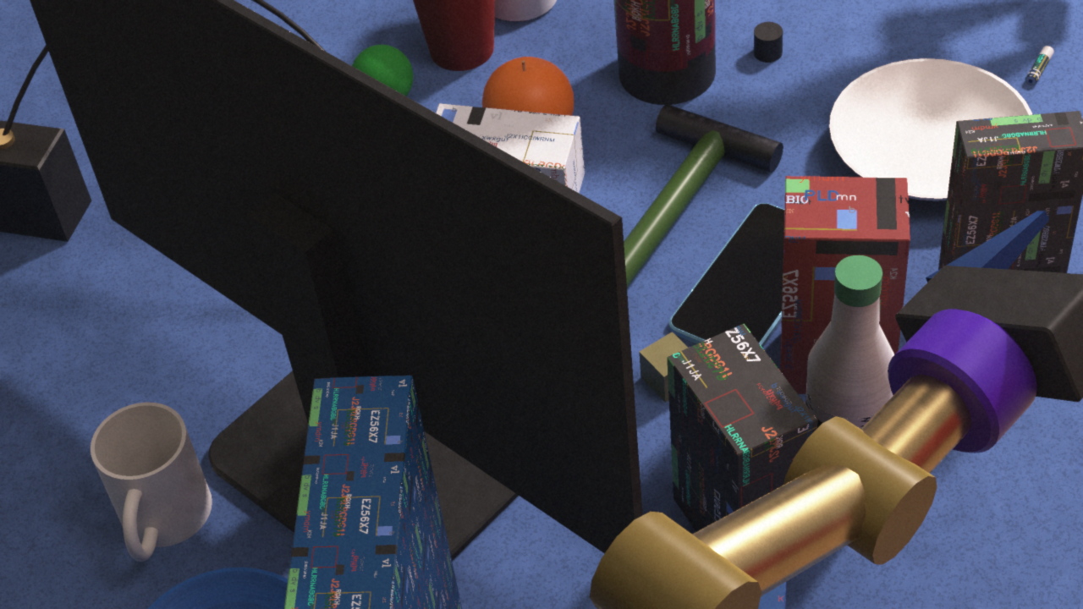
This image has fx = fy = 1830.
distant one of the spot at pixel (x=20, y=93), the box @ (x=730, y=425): the spot at pixel (x=20, y=93)
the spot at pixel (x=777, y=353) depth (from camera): 1.43 meters
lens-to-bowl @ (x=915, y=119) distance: 1.59 meters
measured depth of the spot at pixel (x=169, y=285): 1.53 meters
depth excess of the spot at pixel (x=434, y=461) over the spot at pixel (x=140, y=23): 0.20 meters
